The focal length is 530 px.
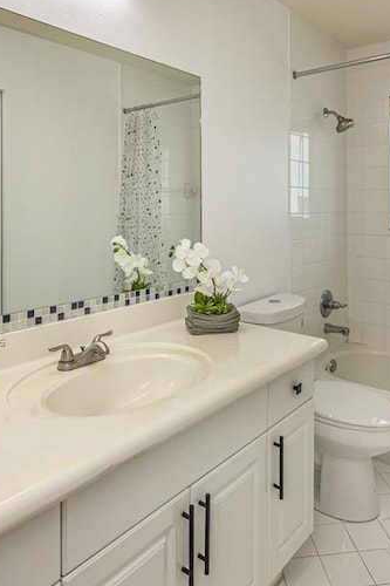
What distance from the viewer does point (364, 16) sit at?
2.76m

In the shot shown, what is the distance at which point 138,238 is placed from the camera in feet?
5.96

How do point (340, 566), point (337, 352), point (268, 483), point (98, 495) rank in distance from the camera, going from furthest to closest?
point (337, 352) → point (340, 566) → point (268, 483) → point (98, 495)

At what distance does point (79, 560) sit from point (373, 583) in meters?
1.27

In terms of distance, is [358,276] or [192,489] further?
[358,276]

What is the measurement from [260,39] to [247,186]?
66 centimetres

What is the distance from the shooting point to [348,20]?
2.81 meters

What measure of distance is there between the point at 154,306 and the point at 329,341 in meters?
1.56

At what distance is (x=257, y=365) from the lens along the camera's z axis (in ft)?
4.65

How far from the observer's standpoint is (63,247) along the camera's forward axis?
159cm

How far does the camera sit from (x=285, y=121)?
2615 mm

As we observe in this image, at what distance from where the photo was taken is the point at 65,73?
1.60 metres

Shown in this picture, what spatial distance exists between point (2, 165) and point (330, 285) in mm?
2138

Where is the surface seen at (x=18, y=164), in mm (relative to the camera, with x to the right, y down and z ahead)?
(-467, -334, 1476)

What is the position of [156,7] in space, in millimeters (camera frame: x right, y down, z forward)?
(-123, -950, 1885)

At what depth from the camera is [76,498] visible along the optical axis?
2.90ft

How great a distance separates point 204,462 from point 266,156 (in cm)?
164

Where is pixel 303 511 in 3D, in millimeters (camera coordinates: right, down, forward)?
(371, 744, 1703)

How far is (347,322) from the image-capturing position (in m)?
3.29

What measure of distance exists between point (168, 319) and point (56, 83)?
83cm

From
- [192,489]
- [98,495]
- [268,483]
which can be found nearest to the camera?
[98,495]

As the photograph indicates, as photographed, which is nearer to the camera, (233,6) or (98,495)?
(98,495)

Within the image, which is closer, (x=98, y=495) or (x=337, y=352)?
(x=98, y=495)
